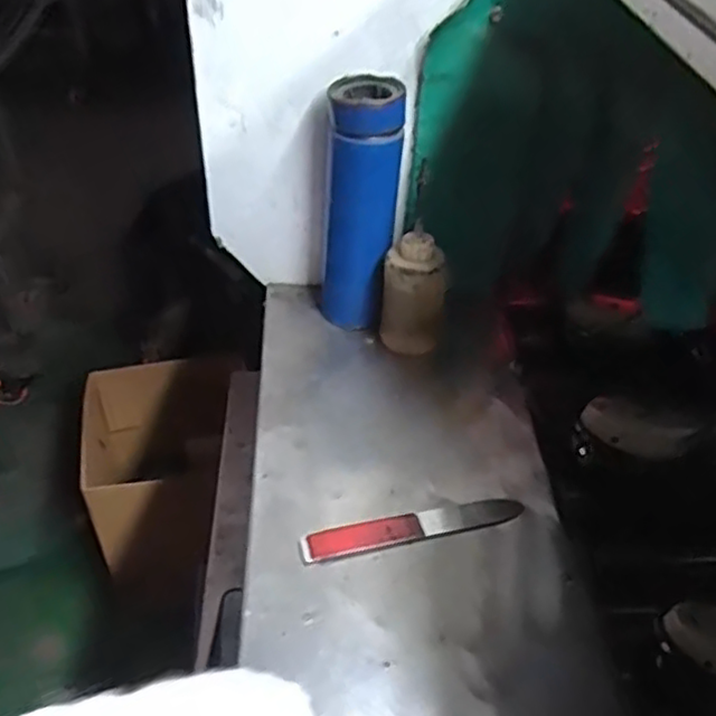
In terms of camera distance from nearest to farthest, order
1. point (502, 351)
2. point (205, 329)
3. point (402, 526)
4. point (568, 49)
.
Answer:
point (402, 526), point (568, 49), point (502, 351), point (205, 329)

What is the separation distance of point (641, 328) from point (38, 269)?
1365mm

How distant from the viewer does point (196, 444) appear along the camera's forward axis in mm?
1365

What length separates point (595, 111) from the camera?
25.64 inches

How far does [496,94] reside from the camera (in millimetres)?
646

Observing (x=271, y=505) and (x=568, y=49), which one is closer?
(x=271, y=505)

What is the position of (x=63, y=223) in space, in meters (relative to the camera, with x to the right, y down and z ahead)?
(-0.642, -0.293, 1.605)

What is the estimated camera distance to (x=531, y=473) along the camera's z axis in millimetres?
581

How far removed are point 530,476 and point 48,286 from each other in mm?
1385

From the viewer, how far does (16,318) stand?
1561 mm

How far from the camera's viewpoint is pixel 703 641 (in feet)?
1.49

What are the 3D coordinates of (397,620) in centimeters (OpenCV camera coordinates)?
(2.6, 17.3, 48.6)

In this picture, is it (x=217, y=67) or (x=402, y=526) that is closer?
(x=402, y=526)

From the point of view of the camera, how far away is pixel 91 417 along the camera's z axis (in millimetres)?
1152

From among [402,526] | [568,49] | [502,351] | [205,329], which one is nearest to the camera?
[402,526]

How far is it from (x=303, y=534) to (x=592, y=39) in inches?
18.33

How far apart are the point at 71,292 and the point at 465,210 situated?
3.982ft

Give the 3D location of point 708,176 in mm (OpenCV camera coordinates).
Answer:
(303, -157, 638)

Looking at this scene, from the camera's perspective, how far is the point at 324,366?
678 millimetres

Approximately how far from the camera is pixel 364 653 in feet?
1.53

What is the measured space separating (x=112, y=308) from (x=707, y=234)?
1293mm

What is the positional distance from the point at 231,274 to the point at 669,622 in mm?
1113

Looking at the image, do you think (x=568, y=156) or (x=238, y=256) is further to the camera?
(x=238, y=256)
